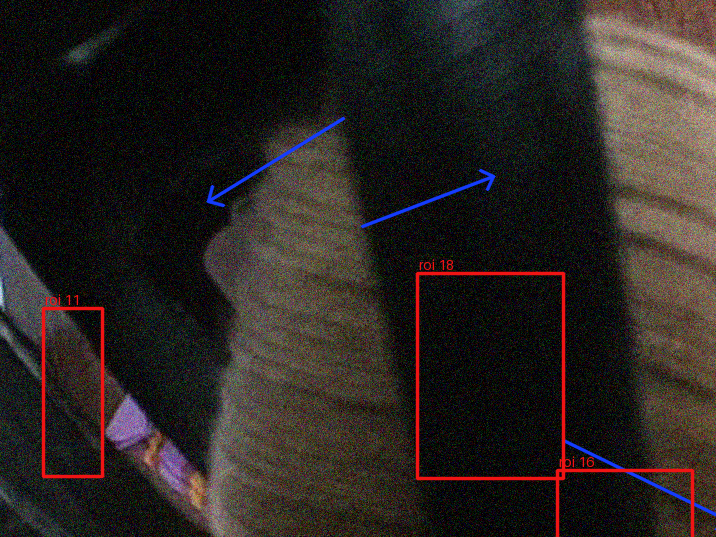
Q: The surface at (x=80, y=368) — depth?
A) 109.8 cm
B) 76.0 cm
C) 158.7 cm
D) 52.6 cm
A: D) 52.6 cm
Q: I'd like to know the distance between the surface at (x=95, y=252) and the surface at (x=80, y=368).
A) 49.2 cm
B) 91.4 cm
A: A) 49.2 cm
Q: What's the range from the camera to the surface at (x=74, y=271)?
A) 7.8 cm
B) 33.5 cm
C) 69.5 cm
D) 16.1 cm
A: A) 7.8 cm
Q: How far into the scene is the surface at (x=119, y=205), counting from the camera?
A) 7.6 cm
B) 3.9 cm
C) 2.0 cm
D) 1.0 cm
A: A) 7.6 cm
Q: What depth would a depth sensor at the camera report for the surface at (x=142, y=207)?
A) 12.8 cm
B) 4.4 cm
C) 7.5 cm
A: C) 7.5 cm
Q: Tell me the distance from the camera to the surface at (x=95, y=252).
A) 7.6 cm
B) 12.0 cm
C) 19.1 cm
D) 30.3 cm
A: A) 7.6 cm
